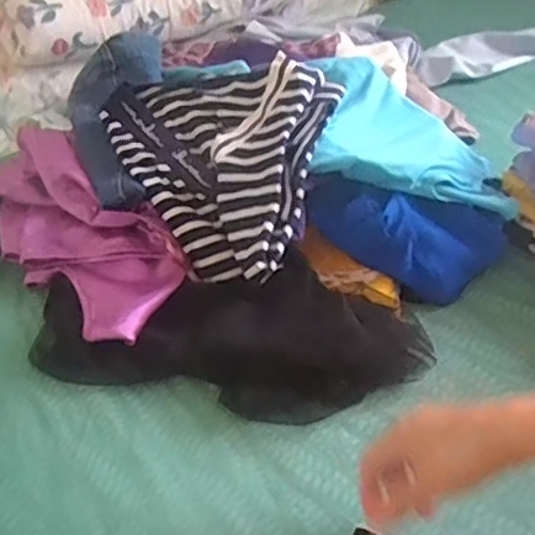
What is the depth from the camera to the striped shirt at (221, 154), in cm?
74.5
